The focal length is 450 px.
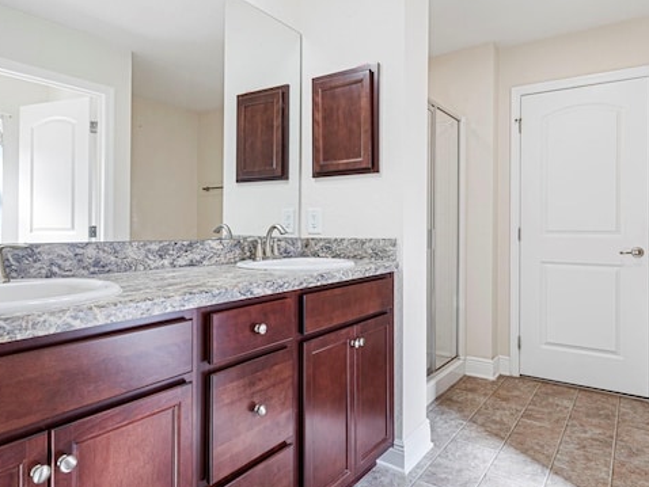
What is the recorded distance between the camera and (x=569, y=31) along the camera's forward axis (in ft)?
9.32

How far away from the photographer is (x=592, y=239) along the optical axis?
9.22 ft

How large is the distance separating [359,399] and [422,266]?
0.70 meters

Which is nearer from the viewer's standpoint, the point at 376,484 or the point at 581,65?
the point at 376,484

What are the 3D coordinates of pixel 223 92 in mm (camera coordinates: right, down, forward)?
(-423, -633, 1860)

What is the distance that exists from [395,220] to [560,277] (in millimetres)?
1638

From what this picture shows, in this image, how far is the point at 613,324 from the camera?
277cm

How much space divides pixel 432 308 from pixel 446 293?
276mm

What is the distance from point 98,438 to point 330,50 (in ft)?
5.99

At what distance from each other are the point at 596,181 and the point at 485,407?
1.55 meters

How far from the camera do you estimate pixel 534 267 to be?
3.02 m

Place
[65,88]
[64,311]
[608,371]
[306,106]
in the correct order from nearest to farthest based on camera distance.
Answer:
[64,311] < [65,88] < [306,106] < [608,371]

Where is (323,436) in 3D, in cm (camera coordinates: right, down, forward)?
(0, 62, 148)

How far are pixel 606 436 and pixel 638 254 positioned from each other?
3.61 ft

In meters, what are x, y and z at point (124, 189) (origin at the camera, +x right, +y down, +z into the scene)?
(-0.69, -0.19, 1.55)

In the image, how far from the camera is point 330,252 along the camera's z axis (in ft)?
6.86

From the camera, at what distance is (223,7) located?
1847mm

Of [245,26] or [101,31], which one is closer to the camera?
[101,31]

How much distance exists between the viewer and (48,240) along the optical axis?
132 centimetres

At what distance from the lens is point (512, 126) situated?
3.06 metres

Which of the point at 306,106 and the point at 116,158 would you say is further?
the point at 306,106

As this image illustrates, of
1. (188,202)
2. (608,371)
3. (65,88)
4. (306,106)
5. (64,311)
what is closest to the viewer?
(64,311)

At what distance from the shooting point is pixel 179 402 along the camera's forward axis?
102 cm
